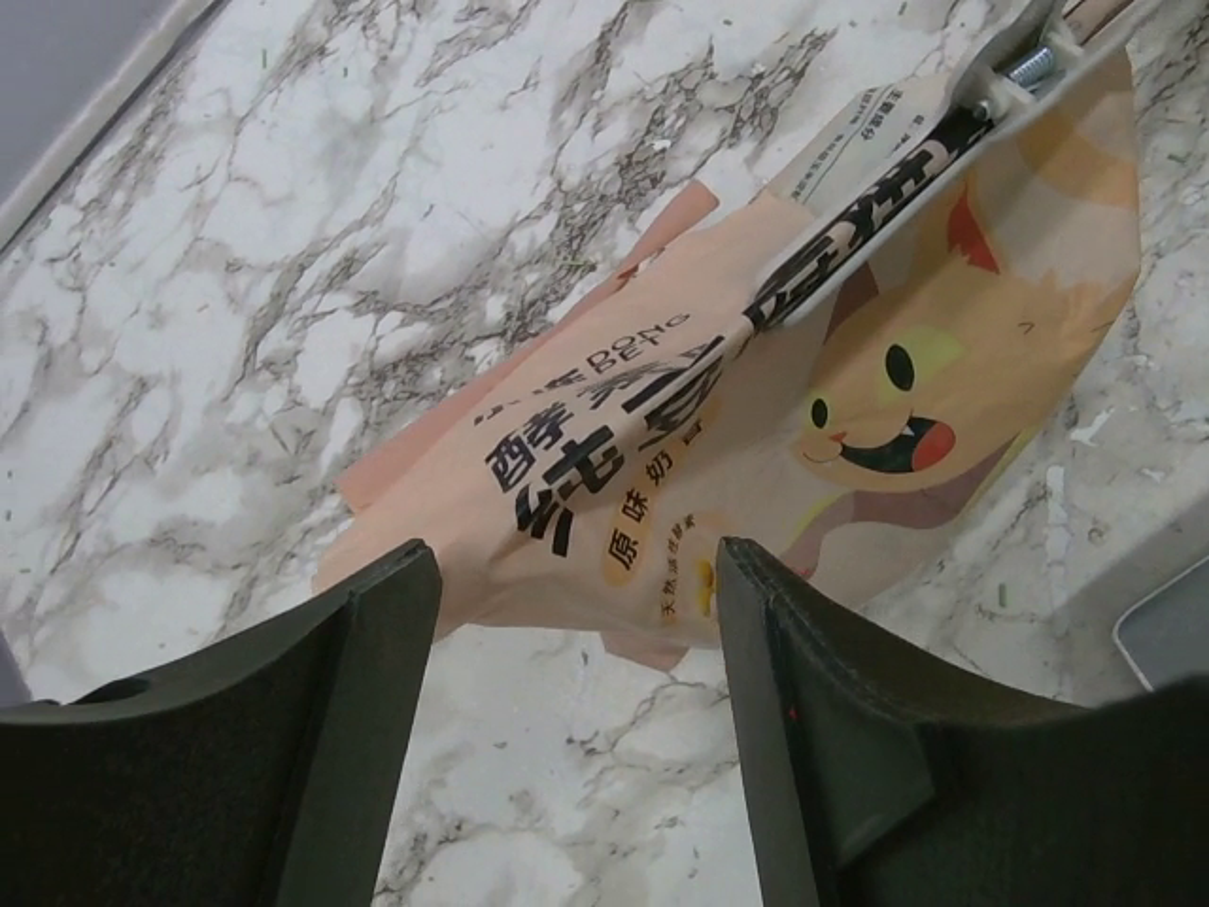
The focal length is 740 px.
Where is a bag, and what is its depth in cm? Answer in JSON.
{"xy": [807, 376], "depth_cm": 20.0}
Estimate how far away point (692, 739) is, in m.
0.303
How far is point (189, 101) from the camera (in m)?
0.461
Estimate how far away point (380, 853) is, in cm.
11.3
